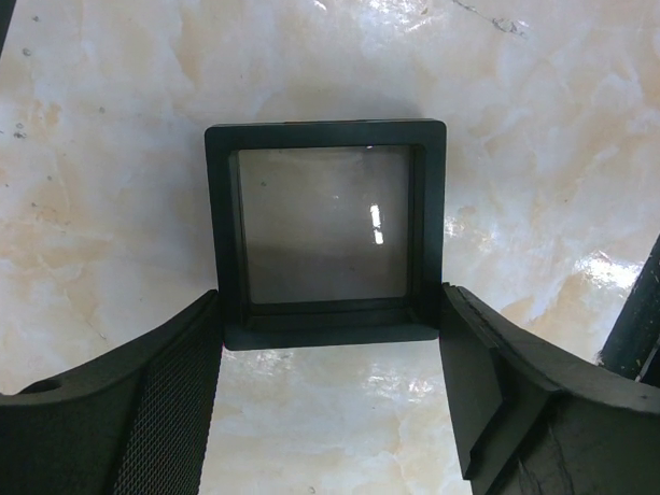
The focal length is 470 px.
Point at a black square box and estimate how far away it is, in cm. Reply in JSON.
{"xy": [392, 319], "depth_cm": 15.6}
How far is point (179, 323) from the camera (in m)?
0.107
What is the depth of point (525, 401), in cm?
7.9
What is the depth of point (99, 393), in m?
0.066
